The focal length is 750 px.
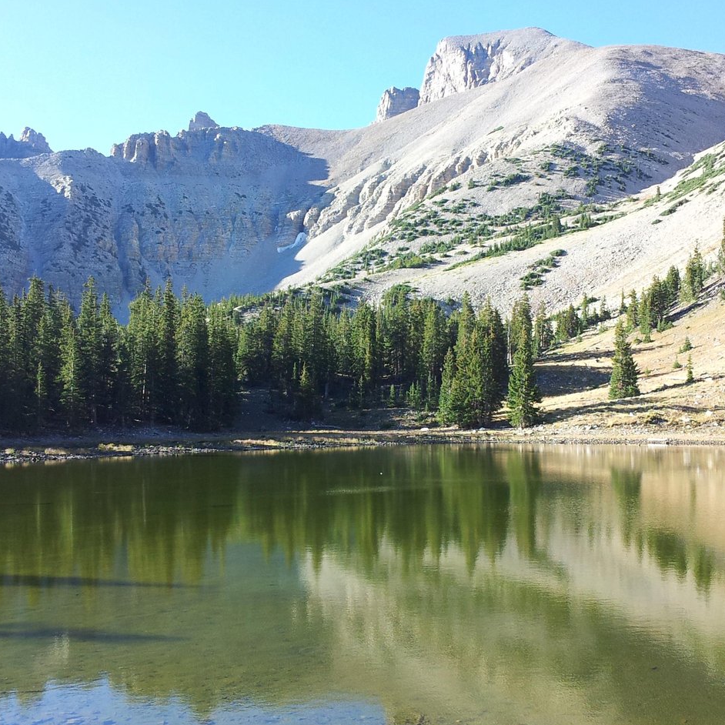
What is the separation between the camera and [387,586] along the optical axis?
2161cm

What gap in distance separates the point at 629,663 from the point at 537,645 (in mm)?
1997

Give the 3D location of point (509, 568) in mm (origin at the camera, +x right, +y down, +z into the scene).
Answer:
(4598, 6421, 23399)

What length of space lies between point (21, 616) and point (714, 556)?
2051 centimetres

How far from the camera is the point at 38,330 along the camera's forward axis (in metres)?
79.3

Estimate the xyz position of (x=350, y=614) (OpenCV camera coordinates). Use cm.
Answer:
(-30, 632, 1887)

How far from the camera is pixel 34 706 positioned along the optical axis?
13.6 metres

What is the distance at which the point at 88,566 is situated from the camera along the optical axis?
80.9ft

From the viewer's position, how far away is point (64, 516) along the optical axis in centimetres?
3372

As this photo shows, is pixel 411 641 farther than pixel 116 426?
No

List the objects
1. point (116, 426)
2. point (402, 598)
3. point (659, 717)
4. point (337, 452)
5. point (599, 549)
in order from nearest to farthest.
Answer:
point (659, 717) < point (402, 598) < point (599, 549) < point (337, 452) < point (116, 426)

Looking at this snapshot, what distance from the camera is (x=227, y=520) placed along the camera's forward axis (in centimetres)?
3264

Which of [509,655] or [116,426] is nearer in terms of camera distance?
[509,655]

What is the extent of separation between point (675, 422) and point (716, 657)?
54.5m

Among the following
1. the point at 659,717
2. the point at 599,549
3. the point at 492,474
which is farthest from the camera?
the point at 492,474

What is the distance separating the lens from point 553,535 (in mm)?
28090

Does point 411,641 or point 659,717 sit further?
point 411,641

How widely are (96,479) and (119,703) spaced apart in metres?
35.9

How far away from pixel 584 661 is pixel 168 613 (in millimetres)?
10140

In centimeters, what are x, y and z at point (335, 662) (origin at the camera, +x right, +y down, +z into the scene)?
(-55, 619, 1556)

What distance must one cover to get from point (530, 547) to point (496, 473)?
70.7ft

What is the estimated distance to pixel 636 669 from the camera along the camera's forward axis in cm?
1476

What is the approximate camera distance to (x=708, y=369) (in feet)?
239
